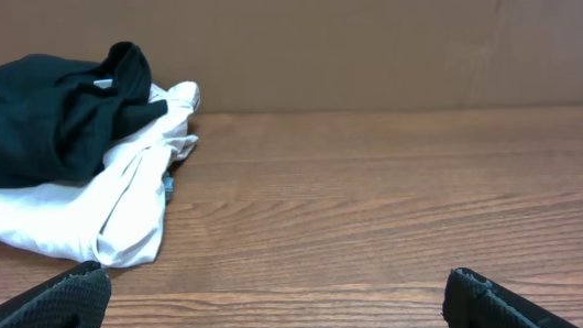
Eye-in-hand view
Question: Is the surface at (453,236) or the surface at (288,277) the nearer one?
Answer: surface at (288,277)

Question: What's the distance from my viewpoint to the surface at (439,327) (inches)? No need to be exact.
Answer: 11

Question: depth of the surface at (524,149)
(in inches) No need to be exact.
Answer: 20

Question: Figure out whether the surface at (468,152) or the surface at (417,188) is nearer the camera.
Answer: surface at (417,188)

Question: Depth reading at the surface at (190,93) (inches)? No need to be exact.
Answer: 20

Question: Please determine how far apart the surface at (453,236) and the surface at (417,188) are. (in inches) No need to be exact.
Answer: 3

